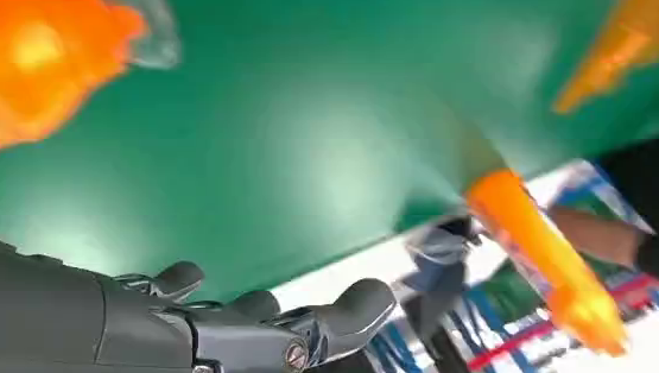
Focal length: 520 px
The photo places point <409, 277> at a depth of 1.064 m.
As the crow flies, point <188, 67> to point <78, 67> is 0.123 m.
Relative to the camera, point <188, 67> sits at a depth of 0.367 m.
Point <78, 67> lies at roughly 0.250 m from the camera.
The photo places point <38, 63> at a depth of 0.235 m.
